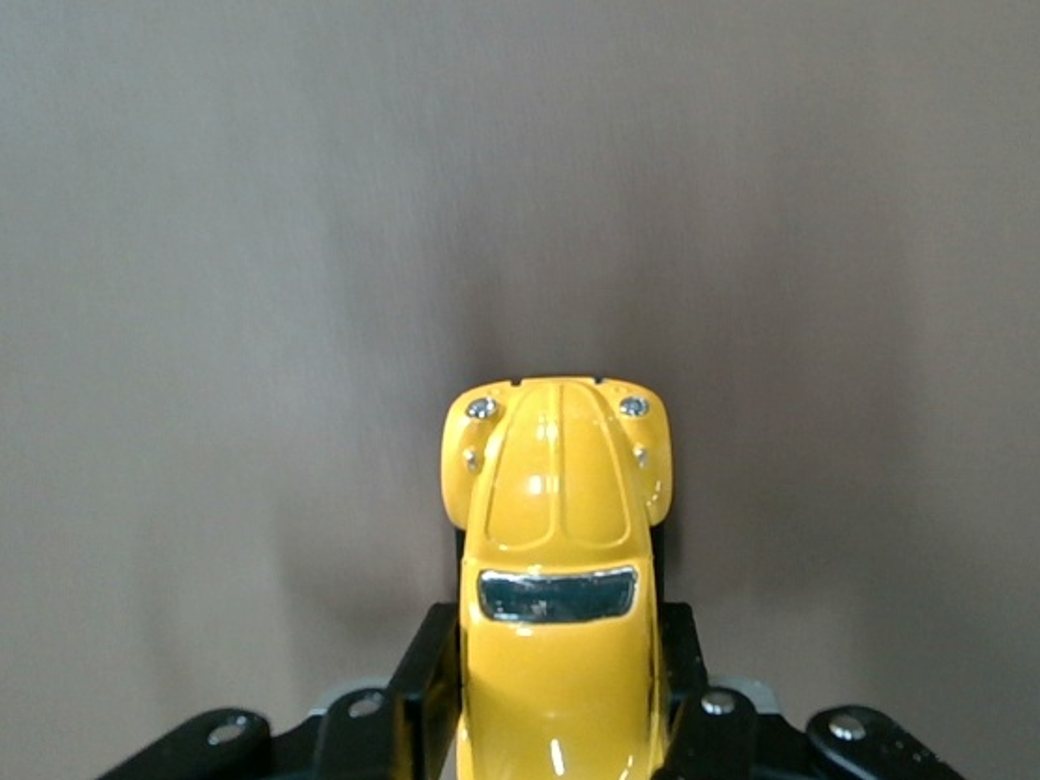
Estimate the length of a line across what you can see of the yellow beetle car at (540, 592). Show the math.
Actual size ≈ 3.7 cm
Edges: (461, 592), (655, 592)
Apparent size = 655 − 461 = 194 px
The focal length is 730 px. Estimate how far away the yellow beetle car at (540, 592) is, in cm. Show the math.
Distance from the camera = focal length × actual size ÷ apparent size = 730 × 3.7 ÷ 194 = 13.9 cm
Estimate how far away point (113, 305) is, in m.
0.153
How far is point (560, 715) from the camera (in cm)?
13.3
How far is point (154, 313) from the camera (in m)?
0.154
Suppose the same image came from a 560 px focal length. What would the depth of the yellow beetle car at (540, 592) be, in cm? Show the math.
Distance from the camera = focal length × actual size ÷ apparent size = 560 × 3.7 ÷ 194 = 10.7 cm
